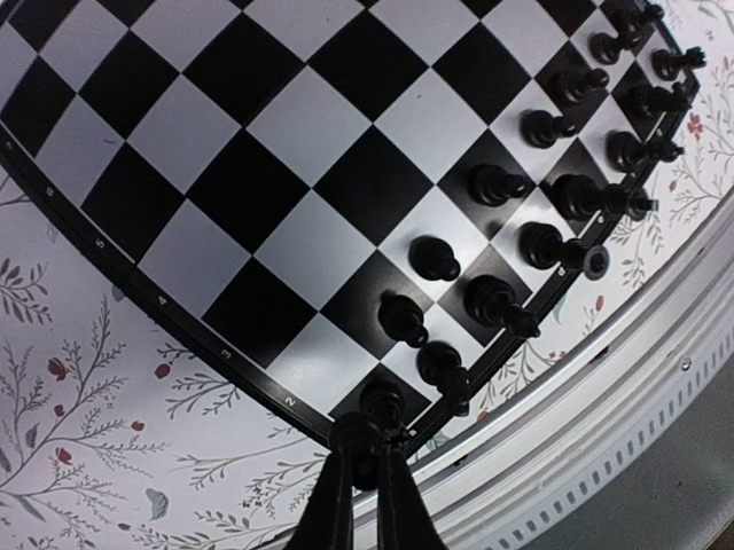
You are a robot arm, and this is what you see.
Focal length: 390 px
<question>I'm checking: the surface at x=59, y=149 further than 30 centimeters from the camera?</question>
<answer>No</answer>
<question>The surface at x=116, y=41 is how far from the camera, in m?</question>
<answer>~0.11 meters</answer>
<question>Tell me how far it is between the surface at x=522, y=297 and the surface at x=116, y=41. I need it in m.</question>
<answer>~0.19 meters</answer>
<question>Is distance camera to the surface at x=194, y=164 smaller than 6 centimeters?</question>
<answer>No</answer>
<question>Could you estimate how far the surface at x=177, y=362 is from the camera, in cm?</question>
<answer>~15 centimeters</answer>
